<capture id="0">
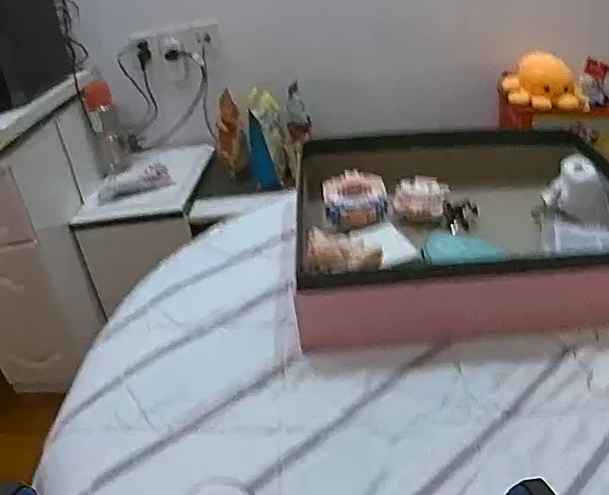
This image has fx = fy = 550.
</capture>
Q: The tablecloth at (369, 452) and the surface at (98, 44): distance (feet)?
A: 4.8 ft
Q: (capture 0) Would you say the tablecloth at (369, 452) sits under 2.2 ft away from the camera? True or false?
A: True
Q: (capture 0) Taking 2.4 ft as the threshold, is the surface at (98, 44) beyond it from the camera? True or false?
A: True
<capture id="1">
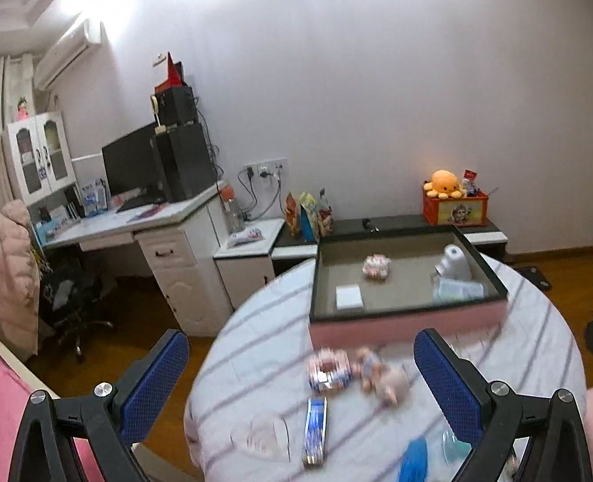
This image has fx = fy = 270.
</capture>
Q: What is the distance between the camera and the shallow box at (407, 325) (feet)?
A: 1.0 ft
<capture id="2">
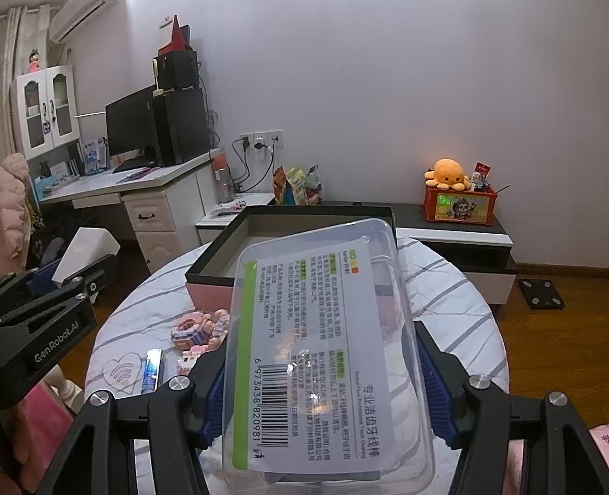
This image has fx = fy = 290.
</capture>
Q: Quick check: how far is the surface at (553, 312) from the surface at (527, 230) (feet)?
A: 1.6 ft
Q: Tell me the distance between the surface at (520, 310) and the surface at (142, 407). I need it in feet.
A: 5.3 ft
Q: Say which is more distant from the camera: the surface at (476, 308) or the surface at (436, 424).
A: The surface at (476, 308)
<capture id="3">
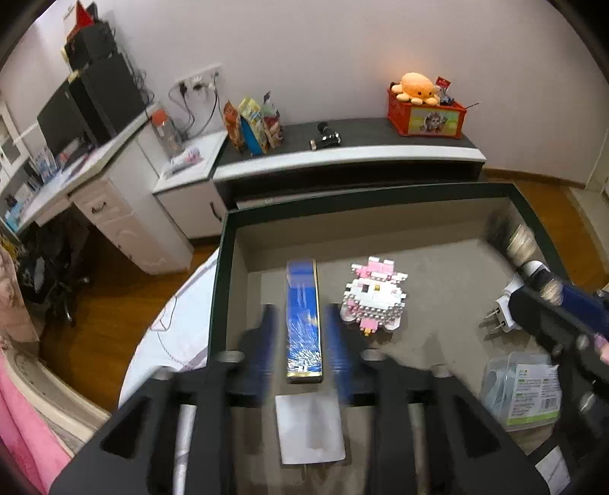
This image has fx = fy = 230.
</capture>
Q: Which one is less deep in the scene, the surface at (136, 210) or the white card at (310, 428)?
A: The white card at (310, 428)
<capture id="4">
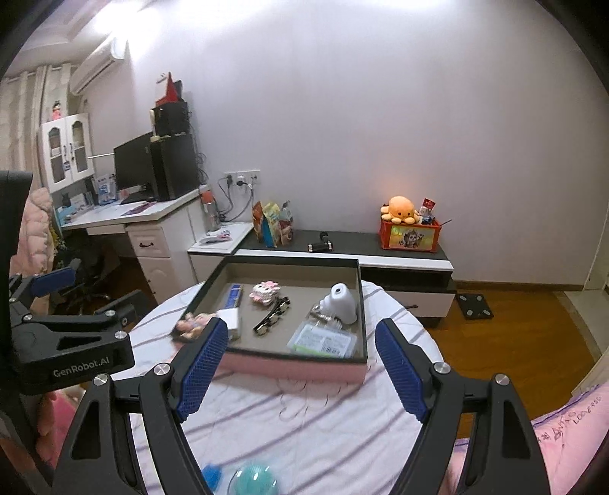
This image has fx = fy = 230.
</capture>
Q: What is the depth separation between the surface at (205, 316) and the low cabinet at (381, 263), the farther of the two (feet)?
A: 2.5 ft
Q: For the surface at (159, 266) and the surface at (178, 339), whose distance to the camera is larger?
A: The surface at (159, 266)
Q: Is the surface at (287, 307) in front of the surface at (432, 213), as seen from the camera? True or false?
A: True
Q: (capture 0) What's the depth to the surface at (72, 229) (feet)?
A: 4.2 ft
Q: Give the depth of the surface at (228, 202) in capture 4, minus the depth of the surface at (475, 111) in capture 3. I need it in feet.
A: 2.0 ft
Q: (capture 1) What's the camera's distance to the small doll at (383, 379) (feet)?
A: 0.8 ft
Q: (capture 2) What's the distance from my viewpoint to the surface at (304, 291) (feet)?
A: 0.3 ft
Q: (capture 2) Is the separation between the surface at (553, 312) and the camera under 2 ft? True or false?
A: False
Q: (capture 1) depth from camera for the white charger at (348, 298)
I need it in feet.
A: 1.3 ft
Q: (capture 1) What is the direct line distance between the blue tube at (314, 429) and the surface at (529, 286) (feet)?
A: 1.4 ft
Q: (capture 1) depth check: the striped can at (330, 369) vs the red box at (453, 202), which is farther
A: The red box
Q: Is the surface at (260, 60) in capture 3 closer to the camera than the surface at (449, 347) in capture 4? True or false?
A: True
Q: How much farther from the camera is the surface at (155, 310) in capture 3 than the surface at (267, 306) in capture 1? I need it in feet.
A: 1.8 ft
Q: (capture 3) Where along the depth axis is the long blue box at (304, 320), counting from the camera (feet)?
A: 0.4 ft
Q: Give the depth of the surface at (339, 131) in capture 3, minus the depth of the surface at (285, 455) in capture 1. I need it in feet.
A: 2.3 ft
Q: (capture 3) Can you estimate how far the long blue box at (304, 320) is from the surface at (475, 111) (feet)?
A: 4.8 ft
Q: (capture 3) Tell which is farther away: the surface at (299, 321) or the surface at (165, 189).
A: The surface at (165, 189)
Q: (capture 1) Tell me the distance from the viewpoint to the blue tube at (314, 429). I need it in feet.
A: 0.8 ft
